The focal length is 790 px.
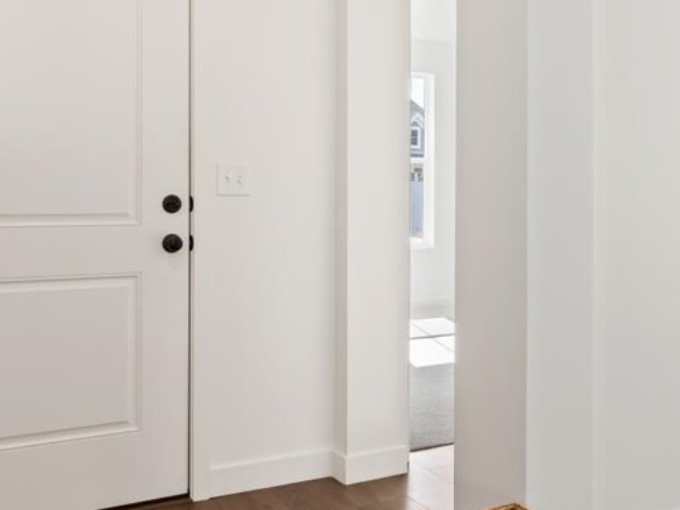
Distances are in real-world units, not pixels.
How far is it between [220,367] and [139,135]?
877mm

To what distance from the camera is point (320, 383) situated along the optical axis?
3196mm

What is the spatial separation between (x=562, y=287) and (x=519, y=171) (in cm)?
33

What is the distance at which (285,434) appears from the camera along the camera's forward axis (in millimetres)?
3134

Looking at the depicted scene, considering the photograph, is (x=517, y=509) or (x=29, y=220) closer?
(x=517, y=509)

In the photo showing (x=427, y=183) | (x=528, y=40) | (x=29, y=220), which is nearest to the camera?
(x=528, y=40)

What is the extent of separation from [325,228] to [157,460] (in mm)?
1025

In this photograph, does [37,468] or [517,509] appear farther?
[37,468]

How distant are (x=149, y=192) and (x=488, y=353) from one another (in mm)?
1376

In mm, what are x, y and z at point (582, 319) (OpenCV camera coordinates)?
(655, 172, 2077)

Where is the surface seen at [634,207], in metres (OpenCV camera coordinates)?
(0.87, -0.14, 2.25)

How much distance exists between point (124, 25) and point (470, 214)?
1.43 metres

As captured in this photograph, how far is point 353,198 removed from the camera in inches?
121

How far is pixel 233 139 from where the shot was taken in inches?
117

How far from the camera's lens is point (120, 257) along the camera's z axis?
2847mm

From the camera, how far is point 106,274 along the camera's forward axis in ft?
9.31

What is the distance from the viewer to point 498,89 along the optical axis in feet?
6.70

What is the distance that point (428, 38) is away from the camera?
22.9ft

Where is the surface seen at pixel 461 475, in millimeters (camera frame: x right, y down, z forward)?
(354, 622, 2281)

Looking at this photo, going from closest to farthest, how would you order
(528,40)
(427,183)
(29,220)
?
1. (528,40)
2. (29,220)
3. (427,183)

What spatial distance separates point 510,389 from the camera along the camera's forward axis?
2044 mm

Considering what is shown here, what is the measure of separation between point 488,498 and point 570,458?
248 millimetres
